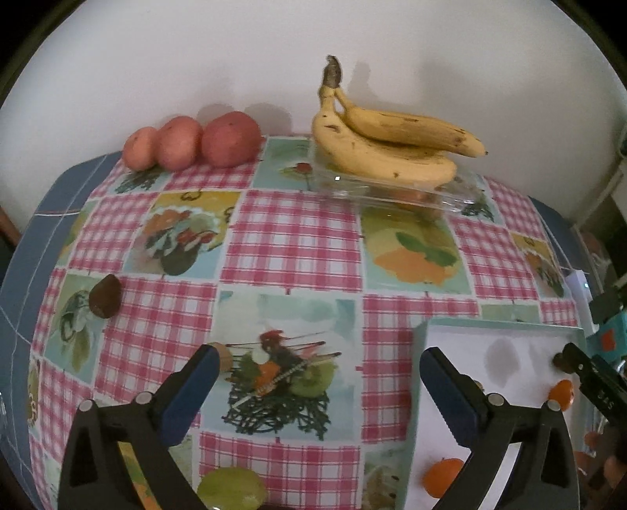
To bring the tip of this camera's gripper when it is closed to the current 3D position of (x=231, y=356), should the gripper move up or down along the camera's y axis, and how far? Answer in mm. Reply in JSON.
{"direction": "down", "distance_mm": 24}

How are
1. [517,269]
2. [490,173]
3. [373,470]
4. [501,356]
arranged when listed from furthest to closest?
[490,173] > [517,269] > [501,356] > [373,470]

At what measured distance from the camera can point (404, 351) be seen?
182mm

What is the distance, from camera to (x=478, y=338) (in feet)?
0.604

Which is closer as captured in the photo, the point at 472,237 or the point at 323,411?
the point at 323,411

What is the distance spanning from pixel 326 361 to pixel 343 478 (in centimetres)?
9.8

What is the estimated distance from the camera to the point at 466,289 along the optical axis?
0.207 meters

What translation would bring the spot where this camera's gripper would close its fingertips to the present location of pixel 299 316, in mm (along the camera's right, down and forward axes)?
(-14, -3, 59)

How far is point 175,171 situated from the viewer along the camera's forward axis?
0.266 m

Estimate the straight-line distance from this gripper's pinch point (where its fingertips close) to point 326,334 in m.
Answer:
0.056

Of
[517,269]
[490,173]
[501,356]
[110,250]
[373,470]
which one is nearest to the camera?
[373,470]

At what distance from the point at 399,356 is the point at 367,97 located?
1.059ft

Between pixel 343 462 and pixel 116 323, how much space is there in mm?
234

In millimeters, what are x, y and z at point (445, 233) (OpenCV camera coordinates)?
(147, -49, 245)

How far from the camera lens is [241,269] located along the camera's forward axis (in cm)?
20.3

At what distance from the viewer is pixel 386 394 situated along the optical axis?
166 millimetres

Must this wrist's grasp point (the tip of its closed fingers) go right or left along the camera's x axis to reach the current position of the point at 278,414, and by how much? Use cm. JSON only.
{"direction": "left", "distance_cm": 2.9}

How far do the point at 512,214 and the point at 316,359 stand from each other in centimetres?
38.0

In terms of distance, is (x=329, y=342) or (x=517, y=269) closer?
(x=329, y=342)

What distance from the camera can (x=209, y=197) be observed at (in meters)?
0.245

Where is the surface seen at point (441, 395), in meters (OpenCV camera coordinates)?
(0.050, 0.048, 0.079)

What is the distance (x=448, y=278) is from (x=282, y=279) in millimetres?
159

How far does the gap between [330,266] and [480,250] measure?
0.186 meters

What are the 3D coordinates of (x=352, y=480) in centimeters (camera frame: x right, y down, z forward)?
(2.6, 15.4, 13.1)

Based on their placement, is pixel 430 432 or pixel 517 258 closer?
pixel 430 432

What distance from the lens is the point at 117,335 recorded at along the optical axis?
163mm

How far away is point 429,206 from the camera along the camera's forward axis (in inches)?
8.43
